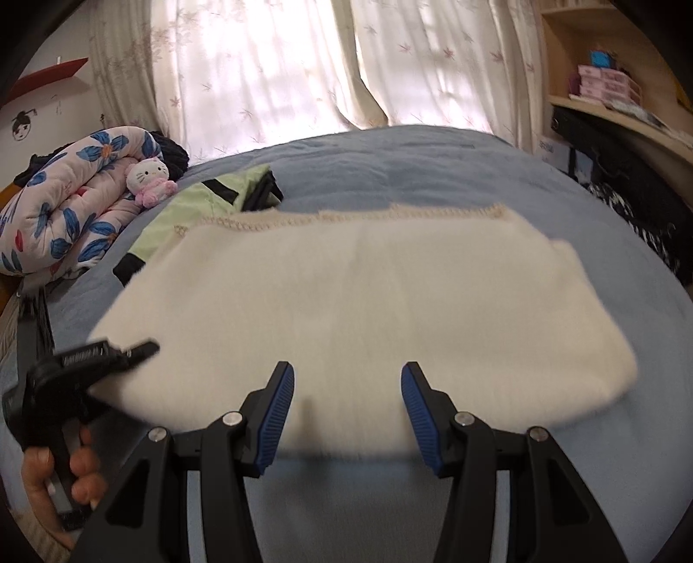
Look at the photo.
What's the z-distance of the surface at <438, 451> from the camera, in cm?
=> 6.8
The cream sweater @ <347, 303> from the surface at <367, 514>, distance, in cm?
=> 15.6
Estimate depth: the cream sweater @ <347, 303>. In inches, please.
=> 8.3
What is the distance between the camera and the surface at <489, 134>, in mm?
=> 807
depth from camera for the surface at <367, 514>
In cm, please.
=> 11.8
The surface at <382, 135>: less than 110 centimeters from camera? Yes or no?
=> Yes
